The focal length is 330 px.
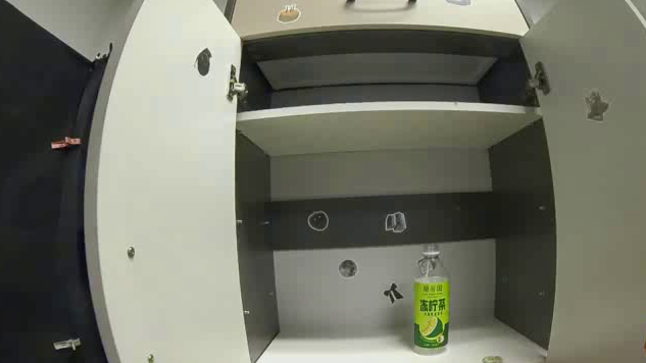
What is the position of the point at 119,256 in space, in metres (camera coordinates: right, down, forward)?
(-0.151, 0.057, 0.202)

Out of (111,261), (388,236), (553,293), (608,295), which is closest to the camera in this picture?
(111,261)

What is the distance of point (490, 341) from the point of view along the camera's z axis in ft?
1.639

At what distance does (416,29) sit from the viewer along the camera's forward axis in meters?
0.474

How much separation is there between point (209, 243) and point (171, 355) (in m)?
0.157

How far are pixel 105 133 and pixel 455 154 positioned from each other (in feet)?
2.325

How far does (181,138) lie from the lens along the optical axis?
31.3 centimetres

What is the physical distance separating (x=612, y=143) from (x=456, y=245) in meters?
0.471

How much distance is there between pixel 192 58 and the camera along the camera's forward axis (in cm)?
33.1

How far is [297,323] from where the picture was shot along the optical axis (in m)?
0.678

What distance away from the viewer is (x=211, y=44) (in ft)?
1.251

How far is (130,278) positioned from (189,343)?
0.117 meters

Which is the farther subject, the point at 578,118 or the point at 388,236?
the point at 388,236

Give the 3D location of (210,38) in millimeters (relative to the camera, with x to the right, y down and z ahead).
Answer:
(-149, -220, 378)

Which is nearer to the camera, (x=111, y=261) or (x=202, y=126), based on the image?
(x=111, y=261)

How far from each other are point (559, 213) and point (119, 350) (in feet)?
1.873

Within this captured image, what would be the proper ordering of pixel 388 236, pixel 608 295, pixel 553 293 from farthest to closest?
pixel 388 236, pixel 553 293, pixel 608 295

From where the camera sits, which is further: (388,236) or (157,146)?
(388,236)

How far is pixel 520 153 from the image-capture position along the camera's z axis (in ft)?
1.804

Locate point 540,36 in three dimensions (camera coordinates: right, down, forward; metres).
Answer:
(0.338, -0.285, 0.393)

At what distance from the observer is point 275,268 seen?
70.5 cm

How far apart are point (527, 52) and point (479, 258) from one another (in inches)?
20.52

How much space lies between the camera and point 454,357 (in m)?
0.461
